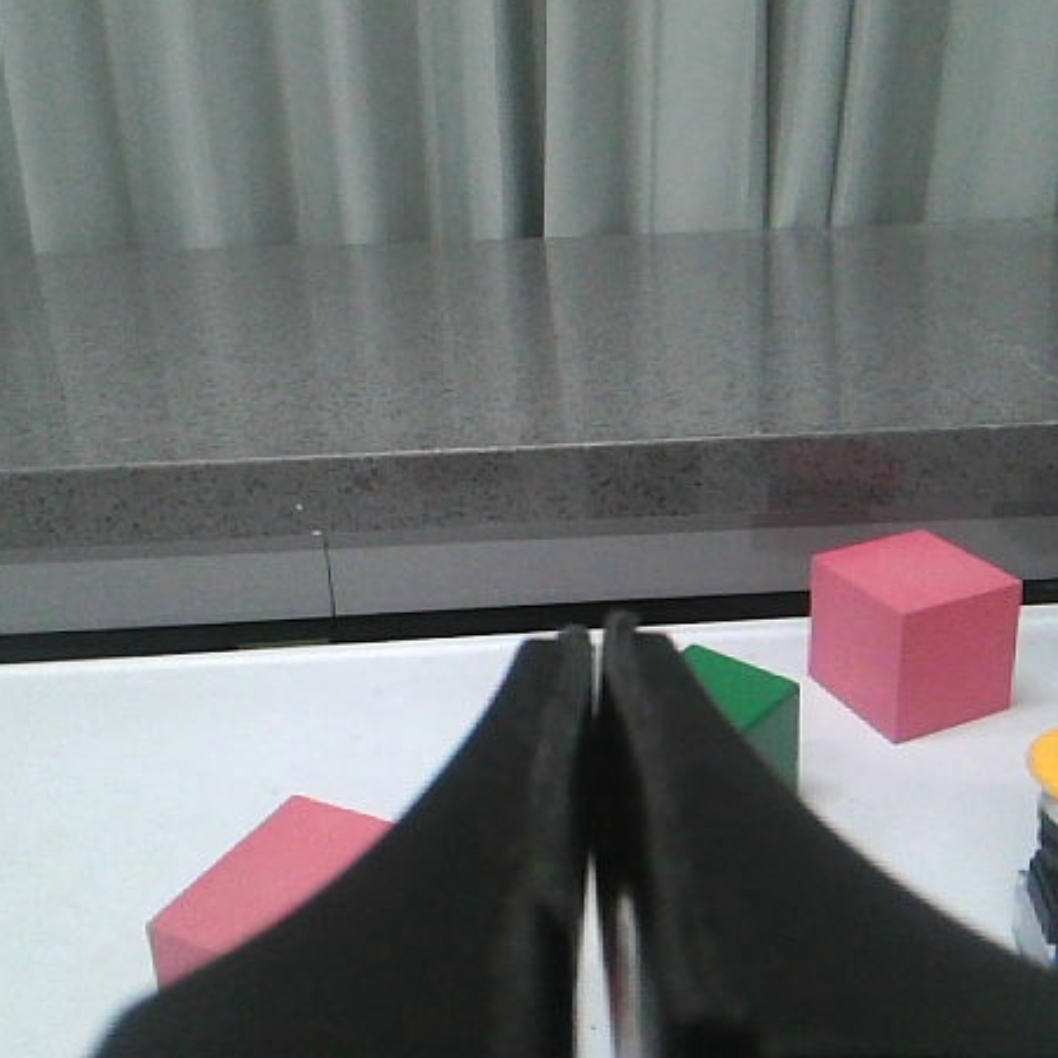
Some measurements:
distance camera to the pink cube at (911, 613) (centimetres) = 44.2
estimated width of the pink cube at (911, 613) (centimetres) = 8.0
